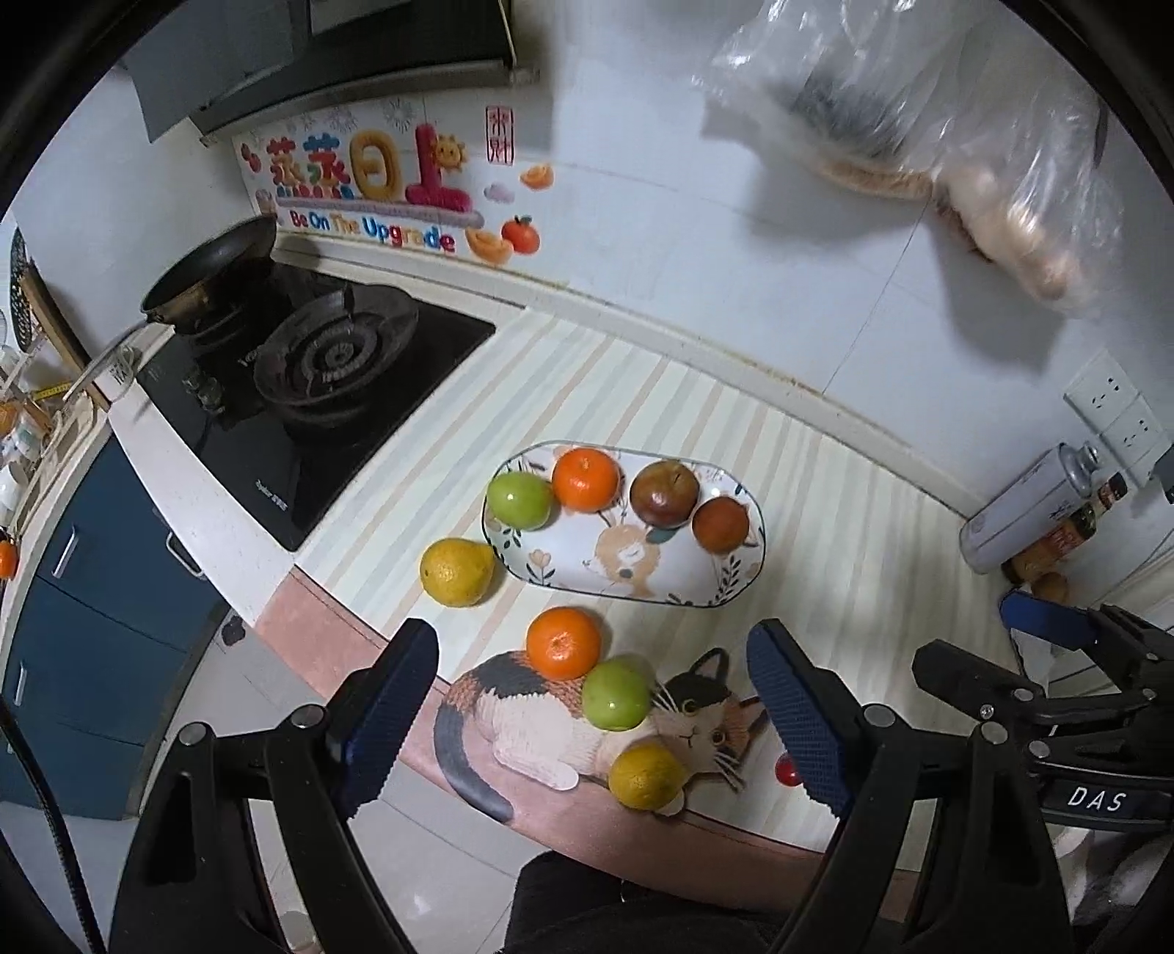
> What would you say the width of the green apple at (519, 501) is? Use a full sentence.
Edge to edge, the green apple at (519, 501) spans 6.7 centimetres.
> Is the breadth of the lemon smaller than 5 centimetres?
no
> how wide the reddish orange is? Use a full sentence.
The physical width of the reddish orange comes out to 5.5 centimetres.
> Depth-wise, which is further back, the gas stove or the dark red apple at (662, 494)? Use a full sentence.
Comparing the gas stove with the dark red apple at (662, 494), the object at greater depth is the gas stove.
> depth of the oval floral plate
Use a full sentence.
The camera depth at the oval floral plate is 41.7 centimetres.
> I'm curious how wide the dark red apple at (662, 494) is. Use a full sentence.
To grasp the dark red apple at (662, 494), the gripper must open about 6.0 centimetres.
